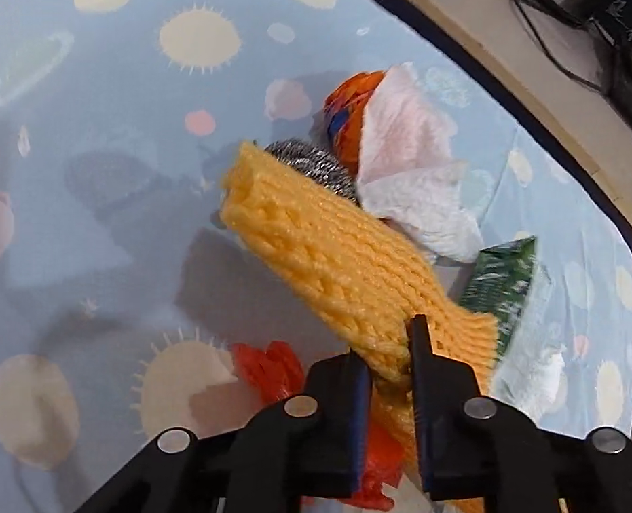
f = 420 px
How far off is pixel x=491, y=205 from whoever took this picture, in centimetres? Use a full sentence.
Along the camera's viewing axis, pixel x=491, y=205 is 30.8 centimeters out.
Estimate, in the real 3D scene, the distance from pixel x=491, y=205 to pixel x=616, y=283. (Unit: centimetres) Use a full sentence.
Pixel x=491, y=205 and pixel x=616, y=283 are 19.0 centimeters apart.
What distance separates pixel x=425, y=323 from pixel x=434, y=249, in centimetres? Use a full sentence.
The direct distance between pixel x=425, y=323 and pixel x=434, y=249 works out to 13.4 centimeters.
